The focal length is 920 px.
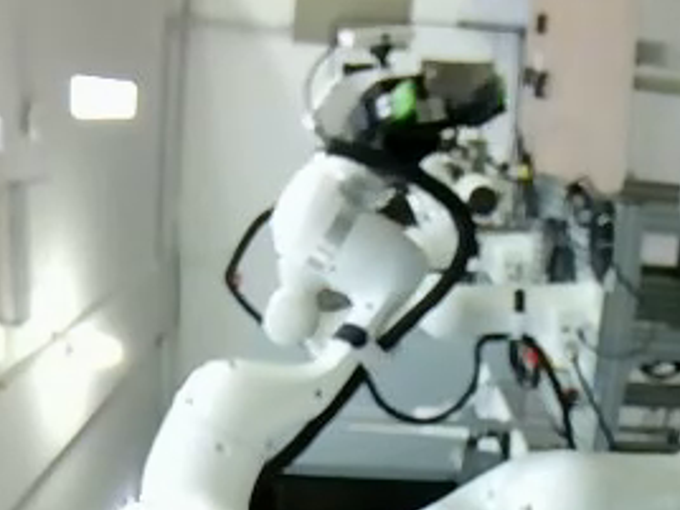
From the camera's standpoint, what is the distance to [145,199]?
5235mm

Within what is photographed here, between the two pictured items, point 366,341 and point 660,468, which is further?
point 366,341

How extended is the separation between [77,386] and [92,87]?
1.412 m

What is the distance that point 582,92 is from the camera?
2146 millimetres

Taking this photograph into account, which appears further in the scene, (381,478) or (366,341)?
(381,478)

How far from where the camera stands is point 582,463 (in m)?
0.845

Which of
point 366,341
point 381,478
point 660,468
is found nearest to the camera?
point 660,468

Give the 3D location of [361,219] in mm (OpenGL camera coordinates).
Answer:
(23, 39, -1006)

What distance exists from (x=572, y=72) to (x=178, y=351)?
13.483ft

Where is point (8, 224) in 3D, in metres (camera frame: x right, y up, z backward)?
(-1.269, 0.141, -3.425)

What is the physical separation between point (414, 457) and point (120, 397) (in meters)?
1.694

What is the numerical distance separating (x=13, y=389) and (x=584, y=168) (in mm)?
2402

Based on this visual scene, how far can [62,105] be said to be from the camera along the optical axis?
3.949m

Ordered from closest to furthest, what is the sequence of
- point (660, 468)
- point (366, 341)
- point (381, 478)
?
point (660, 468) → point (366, 341) → point (381, 478)

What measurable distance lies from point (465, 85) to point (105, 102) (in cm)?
389.2

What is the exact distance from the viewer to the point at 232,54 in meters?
5.613

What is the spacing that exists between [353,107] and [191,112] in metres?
4.905

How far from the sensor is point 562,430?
7.177 feet

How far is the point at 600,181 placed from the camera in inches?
77.45

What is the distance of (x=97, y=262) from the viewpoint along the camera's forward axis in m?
4.490

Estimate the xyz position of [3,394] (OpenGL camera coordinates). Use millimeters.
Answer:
(-1290, -497, -3371)

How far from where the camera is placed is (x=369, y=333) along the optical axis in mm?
1034
